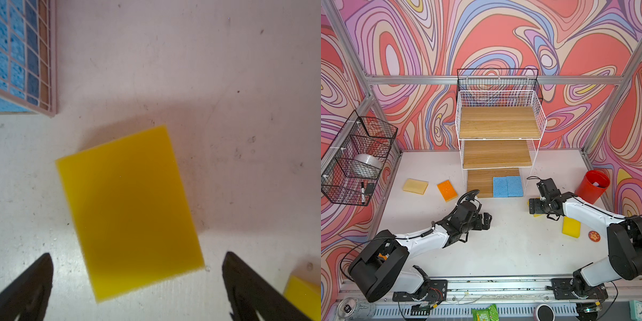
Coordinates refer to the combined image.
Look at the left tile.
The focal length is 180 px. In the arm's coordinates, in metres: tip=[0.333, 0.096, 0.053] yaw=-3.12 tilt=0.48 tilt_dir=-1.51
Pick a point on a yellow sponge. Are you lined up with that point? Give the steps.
Yellow sponge: at (127, 205)
Going straight down, the gripper lands at: (133, 247)
Offset right in the picture ~ -0.003 m
Offset up in the picture ~ 0.025 m
Picture right, in the arm's axes = (cos(yaw), sin(yaw)) = (cos(-3.12), sin(-3.12)) = (-1.000, -0.022)
Picture up, in the arm's axes = (-sin(yaw), cos(yaw)) = (0.022, -1.000)
Move = offset right * picture right + offset up * picture up = -0.003 * (-1.000, -0.022) + 0.025 * (0.022, -1.000) = (0.004, -0.025) m
New position = tip + move = (0.333, 0.096) + (0.004, -0.025) = (0.337, 0.071) m
Distance to move = sqrt(0.004**2 + (-0.025)**2) = 0.025 m
Lined up (within 0.02 m)? 0.025 >= 0.02, so no
